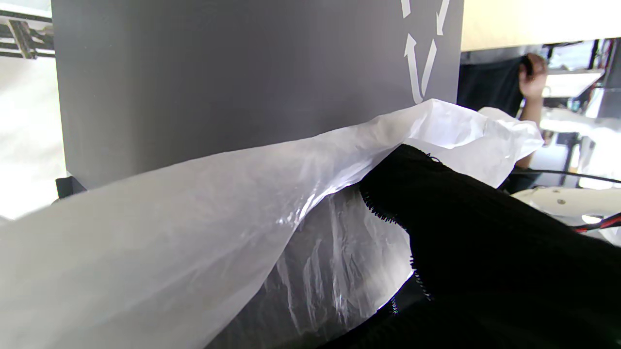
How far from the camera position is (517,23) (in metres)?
0.535

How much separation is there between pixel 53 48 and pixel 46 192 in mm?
158

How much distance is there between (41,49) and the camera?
279 mm

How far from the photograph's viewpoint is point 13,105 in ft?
0.863

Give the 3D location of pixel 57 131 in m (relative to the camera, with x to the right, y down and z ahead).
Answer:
(-0.269, -0.050, 0.288)

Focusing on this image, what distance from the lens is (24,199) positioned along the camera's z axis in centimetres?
26.9

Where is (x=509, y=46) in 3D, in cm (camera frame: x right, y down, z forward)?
(54.5, -33.9, 68.5)

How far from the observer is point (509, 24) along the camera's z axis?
542mm

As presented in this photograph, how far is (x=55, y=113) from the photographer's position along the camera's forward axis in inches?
11.33

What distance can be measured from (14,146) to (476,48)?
0.945 metres

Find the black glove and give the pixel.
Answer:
[485,233]

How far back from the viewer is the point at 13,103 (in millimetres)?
263

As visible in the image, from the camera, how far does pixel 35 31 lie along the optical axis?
27.4cm
